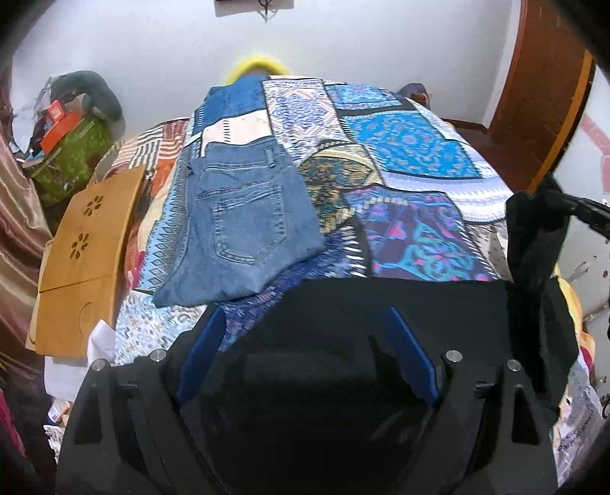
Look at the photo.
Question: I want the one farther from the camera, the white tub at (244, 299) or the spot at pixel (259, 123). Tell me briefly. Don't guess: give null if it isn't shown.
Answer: null

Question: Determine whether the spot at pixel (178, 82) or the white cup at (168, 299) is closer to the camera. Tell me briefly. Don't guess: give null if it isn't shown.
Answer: null

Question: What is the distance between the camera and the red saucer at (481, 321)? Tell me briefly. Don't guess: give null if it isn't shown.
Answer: null

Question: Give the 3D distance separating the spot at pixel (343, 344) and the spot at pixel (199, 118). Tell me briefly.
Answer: About 25.4 inches.

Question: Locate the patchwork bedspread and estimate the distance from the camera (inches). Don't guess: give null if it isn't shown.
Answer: (412, 152), 16.4 inches

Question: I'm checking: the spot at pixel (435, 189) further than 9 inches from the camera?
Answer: Yep

